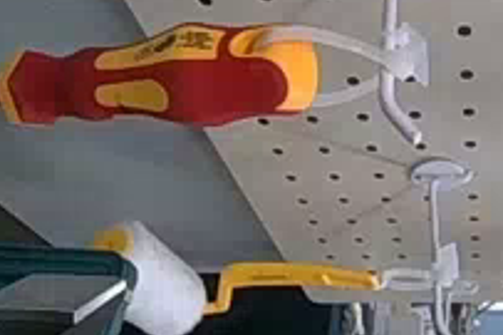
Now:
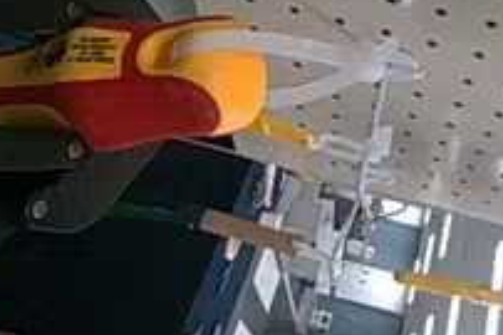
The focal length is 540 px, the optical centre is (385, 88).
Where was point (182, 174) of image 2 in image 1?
[267, 324]
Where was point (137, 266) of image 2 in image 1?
out of view
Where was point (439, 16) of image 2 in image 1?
[468, 116]
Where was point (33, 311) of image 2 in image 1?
out of view
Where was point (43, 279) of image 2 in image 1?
out of view
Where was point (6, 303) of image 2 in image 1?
out of view
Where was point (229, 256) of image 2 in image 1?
out of view
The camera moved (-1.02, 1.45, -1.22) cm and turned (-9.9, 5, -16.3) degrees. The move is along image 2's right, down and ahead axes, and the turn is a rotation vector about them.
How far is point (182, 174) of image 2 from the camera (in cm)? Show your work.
In image 1: (267, 324)
Lens distortion: small
Corrected for the turn = (267, 324) rotated by (9.9, -5, 16.3) degrees = (177, 179)
Disparity in x = 177 − 182 = -5 px, too small to triangulate
Estimated depth ≈ 162.7 cm
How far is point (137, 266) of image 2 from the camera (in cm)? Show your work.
In image 1: out of view, so can't triangulate
Estimated depth ≈ 144.7 cm
